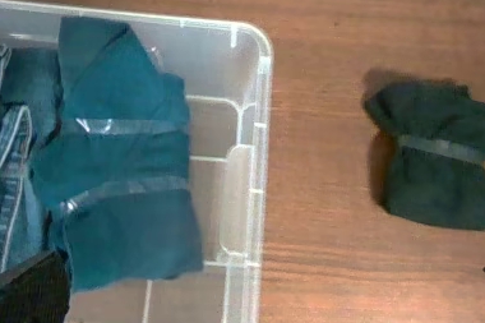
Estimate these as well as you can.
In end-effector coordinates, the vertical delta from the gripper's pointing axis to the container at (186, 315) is 0.260m down.
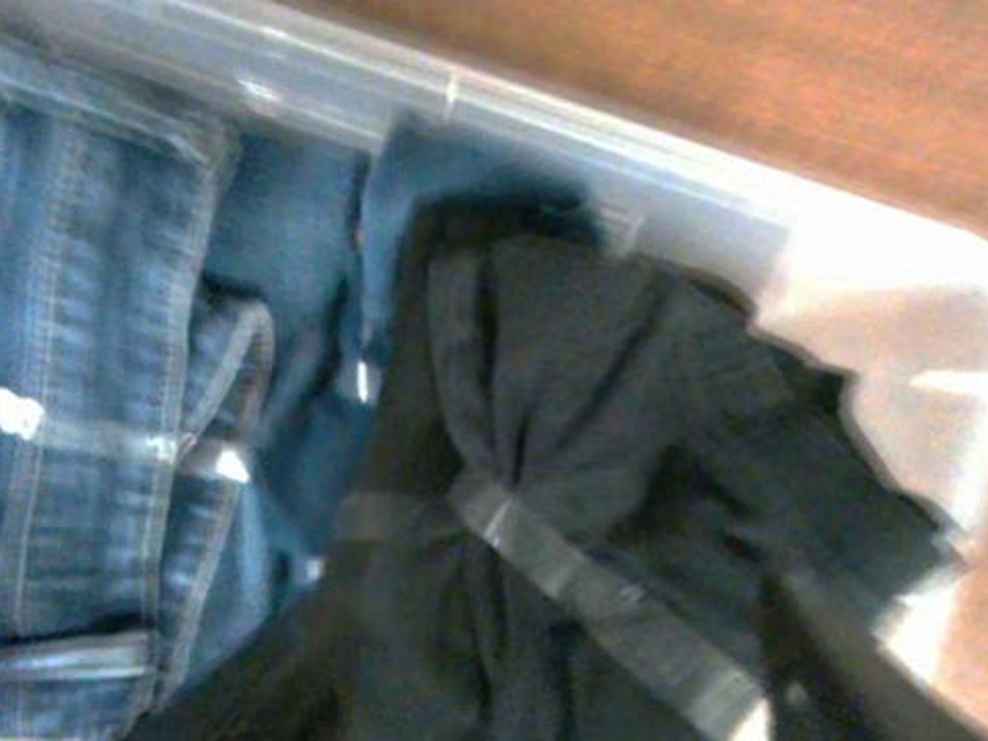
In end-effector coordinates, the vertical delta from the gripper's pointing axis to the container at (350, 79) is 0.068m up.
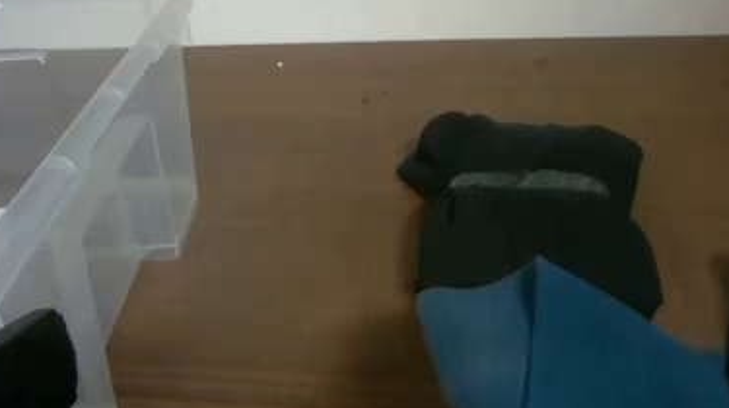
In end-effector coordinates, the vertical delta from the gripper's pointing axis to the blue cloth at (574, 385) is 0.091m down.
